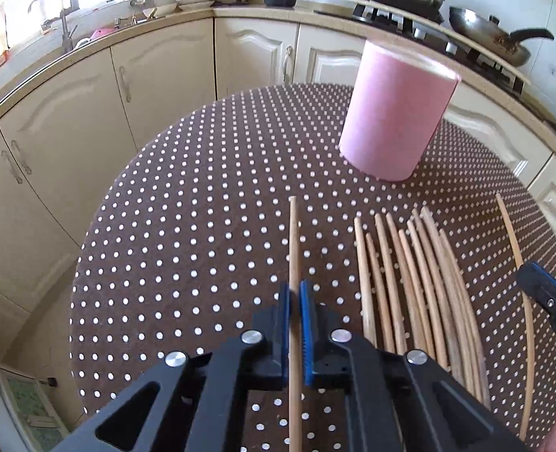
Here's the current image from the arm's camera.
<question>From the camera, how far is the pink holder at pixel (398, 120)? Give it in mm.</question>
<answer>~160 mm.</answer>
<question>the depth at the loose chopsticks at pixel (417, 279)? Give it in mm.</question>
<answer>~144 mm.</answer>
<question>How far does the surface at (234, 275) lie from the point of view of this shot? Give it in mm.</question>
<answer>~147 mm.</answer>
<question>Tell me the distance from the camera to the surface at (348, 135). Give it in mm.</question>
<answer>~208 mm.</answer>
<question>Which is at a greater distance from the camera, the surface at (120, 245) or the surface at (331, 133)?</question>
<answer>The surface at (331, 133).</answer>
<question>What's the camera's distance to the surface at (277, 263)? Give it in mm.</question>
<answer>~154 mm.</answer>
<question>how far away is the surface at (157, 117) from the camera in this shot
Give it in mm.</question>
<answer>~816 mm.</answer>
